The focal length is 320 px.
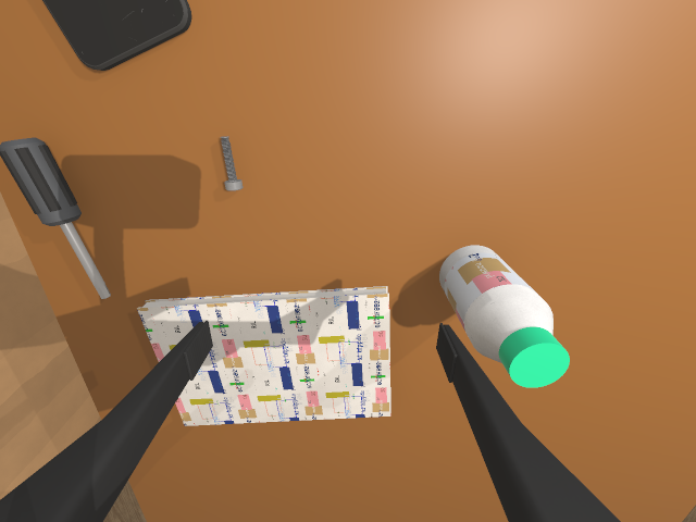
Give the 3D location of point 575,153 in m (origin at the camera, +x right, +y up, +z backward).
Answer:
(0.155, 0.073, -0.220)

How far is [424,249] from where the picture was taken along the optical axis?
0.250 meters

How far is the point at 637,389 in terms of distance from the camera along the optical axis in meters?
0.313

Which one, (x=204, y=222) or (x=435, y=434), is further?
(x=435, y=434)

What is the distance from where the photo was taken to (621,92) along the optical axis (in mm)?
205

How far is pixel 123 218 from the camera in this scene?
0.239 meters

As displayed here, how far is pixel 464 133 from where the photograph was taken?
0.704 ft

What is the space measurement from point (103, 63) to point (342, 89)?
0.141 m

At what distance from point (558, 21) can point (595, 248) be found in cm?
15.9

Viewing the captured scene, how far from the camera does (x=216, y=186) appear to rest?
22.9 centimetres

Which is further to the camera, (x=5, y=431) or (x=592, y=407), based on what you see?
(x=5, y=431)

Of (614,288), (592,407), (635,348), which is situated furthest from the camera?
(592,407)

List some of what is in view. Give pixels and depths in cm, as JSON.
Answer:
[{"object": "screwdriver", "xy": [49, 196], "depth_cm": 21.0}, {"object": "bottle", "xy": [504, 315], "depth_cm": 17.9}, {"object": "bolt", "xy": [230, 166], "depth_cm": 21.6}, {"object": "book", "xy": [281, 355], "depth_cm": 27.9}]

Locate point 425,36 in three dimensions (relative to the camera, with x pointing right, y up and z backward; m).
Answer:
(0.046, 0.133, -0.192)

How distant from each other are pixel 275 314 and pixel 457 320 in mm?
153

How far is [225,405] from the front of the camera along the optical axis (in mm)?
304

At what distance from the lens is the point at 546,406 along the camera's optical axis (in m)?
0.322

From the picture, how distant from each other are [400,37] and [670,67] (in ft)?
0.549
